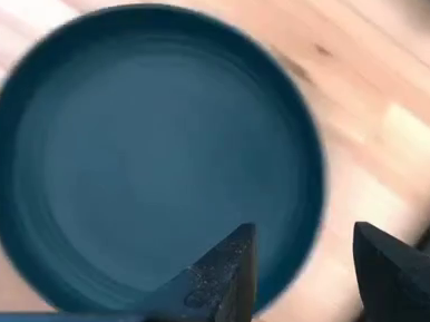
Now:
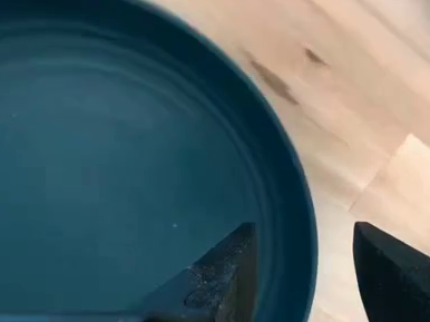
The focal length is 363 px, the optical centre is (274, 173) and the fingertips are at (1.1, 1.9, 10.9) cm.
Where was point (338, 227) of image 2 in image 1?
[344, 169]
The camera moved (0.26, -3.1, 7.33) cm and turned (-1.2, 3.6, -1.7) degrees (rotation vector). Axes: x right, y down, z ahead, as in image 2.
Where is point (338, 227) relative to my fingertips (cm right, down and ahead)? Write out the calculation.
Match in image 1: (344, 169)
Lens distortion: small
Without the rotation = (344, 169) rotated by (1.2, -3.6, 1.7) degrees = (321, 163)
Shift in y = 163 − 227 = -64 px
Pixels from centre = 163 − 173 = -10 px
Depth = (focal length × move down − pixels from centre × move ahead) ÷ shift = (363 × (-3.1) − (-10) × 7.33) ÷ (-64) = (-1125.3 − (-73.3)) ÷ (-64) = -1052 ÷ (-64) = 16.4 cm
Right of the camera = (x − centre x) × depth ÷ focal length = (338 − 274) × 16.4 ÷ 363 = 2.9 cm
Down from the camera = (y − centre y) × depth ÷ focal length = (227 − 173) × 16.4 ÷ 363 = 2.4 cm
From the fingertips = (right, down, depth) − fingertips = (2.9, 2.4, 16.4) − (1.1, 1.9, 10.9) = (1.8, 0.5, 5.5) cm
Between the fingers? no
